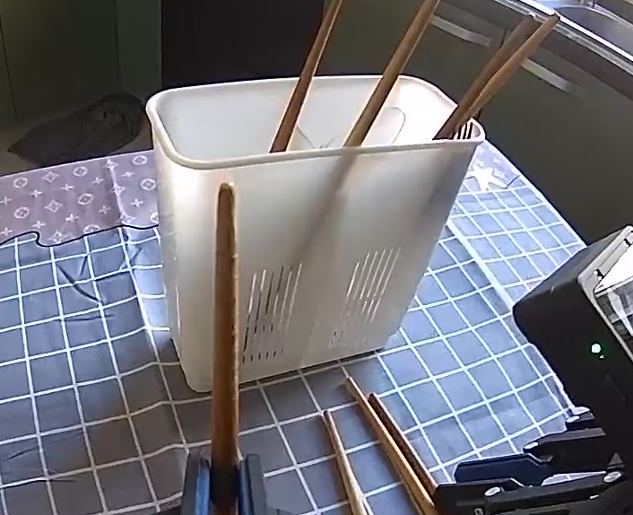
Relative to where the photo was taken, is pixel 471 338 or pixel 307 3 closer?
pixel 471 338

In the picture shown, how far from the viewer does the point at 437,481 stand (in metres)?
0.287

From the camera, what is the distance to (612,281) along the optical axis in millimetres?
170

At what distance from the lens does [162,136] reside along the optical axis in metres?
0.201

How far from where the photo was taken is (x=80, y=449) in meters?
0.262

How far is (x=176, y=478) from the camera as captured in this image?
261 millimetres

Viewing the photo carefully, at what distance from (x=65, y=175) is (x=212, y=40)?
1.109 metres

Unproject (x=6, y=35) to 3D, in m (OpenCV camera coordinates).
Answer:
(-0.912, -0.729, 1.420)

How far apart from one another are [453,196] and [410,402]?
0.132 metres

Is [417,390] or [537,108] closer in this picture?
[417,390]

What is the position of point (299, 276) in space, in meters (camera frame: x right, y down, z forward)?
(-0.008, 0.009, 0.259)

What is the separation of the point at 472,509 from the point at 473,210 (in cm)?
30.4

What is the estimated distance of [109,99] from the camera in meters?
1.894

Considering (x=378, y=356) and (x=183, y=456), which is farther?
(x=378, y=356)

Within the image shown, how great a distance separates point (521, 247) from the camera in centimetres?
46.1

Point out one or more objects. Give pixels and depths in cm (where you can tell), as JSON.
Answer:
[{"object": "table", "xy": [11, 379], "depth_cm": 28.4}, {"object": "white slotted utensil holder", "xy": [307, 253], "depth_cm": 24.8}, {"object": "sink", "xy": [611, 20], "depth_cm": 104.8}, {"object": "brown chopstick", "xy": [223, 325]}]

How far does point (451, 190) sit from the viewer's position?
257mm

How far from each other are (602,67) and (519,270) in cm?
52.1
